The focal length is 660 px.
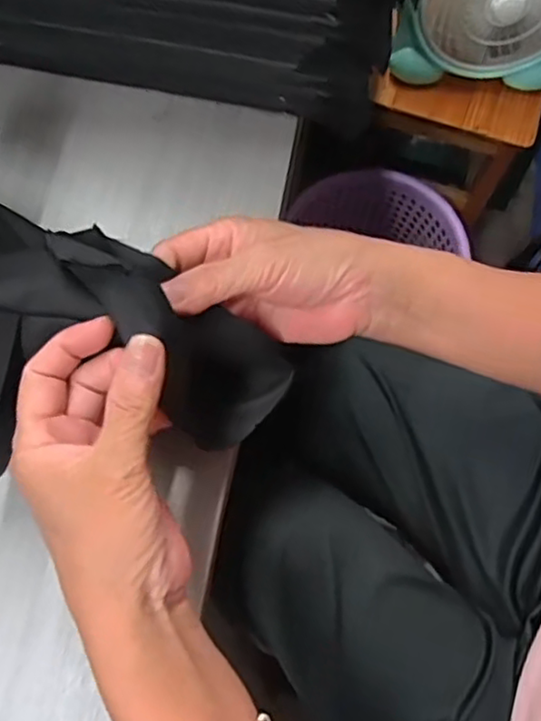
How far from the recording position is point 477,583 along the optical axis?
0.504m

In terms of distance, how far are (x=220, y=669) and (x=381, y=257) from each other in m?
0.222

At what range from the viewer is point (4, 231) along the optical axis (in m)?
0.373

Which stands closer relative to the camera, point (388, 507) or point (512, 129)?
point (388, 507)

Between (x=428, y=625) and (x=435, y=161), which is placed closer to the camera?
(x=428, y=625)

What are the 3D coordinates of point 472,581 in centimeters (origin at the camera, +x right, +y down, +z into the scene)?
(15.3, 16.8, 50.5)

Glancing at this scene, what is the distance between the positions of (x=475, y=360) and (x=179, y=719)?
243 millimetres

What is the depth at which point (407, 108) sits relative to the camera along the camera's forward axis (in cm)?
83.5

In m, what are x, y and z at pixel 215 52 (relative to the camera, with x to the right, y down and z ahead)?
(-0.033, -0.184, 0.392)

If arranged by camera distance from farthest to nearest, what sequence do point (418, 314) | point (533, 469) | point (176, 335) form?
1. point (533, 469)
2. point (418, 314)
3. point (176, 335)

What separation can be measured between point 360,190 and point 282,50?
566 mm

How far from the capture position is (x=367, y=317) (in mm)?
371

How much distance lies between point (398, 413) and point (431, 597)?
0.454ft

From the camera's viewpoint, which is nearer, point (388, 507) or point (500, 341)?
point (500, 341)

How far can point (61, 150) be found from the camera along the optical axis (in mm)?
458

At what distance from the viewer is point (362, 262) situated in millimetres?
352

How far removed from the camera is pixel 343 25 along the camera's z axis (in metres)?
0.363

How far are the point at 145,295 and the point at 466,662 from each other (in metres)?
0.315

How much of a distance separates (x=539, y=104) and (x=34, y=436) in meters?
0.785

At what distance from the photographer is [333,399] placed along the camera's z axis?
535mm

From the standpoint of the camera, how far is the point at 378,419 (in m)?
0.525

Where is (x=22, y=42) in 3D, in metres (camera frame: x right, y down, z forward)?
(-0.158, -0.203, 0.415)

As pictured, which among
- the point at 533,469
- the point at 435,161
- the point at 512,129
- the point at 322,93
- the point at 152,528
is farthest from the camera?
the point at 435,161
